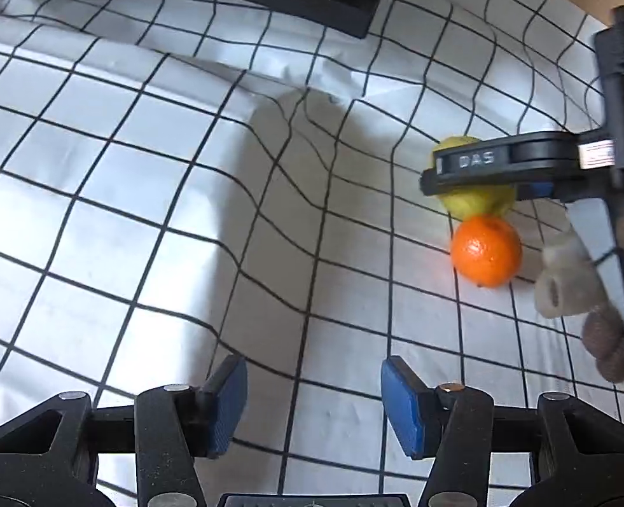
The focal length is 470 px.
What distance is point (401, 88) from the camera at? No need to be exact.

approx. 359 millimeters

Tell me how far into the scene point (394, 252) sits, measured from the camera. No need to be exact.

approx. 299 millimeters

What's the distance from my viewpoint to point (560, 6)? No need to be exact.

approx. 359 millimeters

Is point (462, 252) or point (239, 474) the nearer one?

point (239, 474)

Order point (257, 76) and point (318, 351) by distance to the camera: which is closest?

point (318, 351)

